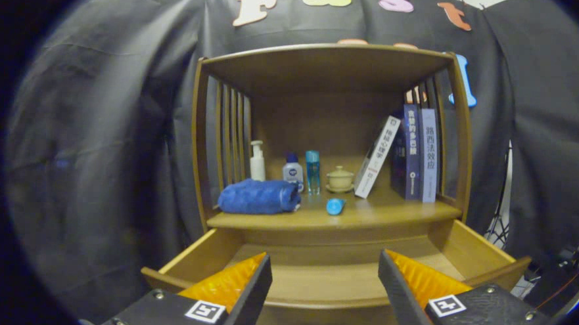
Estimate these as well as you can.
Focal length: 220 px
how far away is pixel (142, 155) from the camera in this shot
Tell me briefly. Answer: Roughly 645 millimetres.
If I'm looking through this camera, how far away is the small white bottle near (292, 170)? Answer in a sentence. Answer: It's roughly 654 millimetres from the lens.
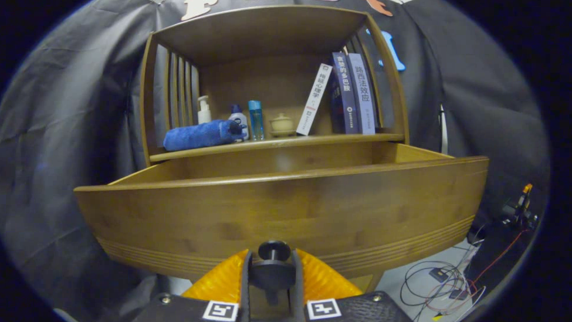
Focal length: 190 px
how far away is the wooden drawer near (280, 219) from the camera in this shot
Tell me briefly. Answer: Roughly 143 millimetres.
If I'm looking through this camera, how far away is the worktop near (275, 141)? Answer in a sentence. Answer: It's roughly 339 millimetres from the lens.
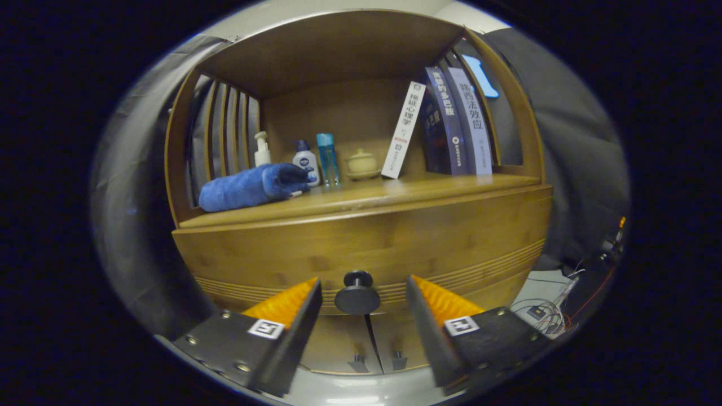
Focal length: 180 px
how far away is the slim blue bottle near (328, 159) from the camera in this shot
Tell me briefly. Answer: Roughly 418 millimetres.
If I'm looking through this camera, how far away is the small pale lidded pot near (361, 163)? Answer in a sentence. Answer: It's roughly 393 millimetres from the lens.
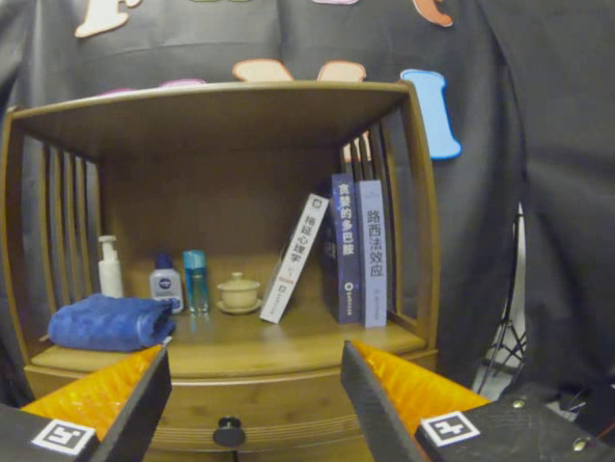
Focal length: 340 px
how far away is the countertop near (248, 344) from the camera in this shot
Tell me briefly. Answer: Roughly 456 millimetres.
If I'm looking through this camera, how far away is pixel (113, 66)? Answer in a sentence. Answer: It's roughly 713 millimetres from the lens.
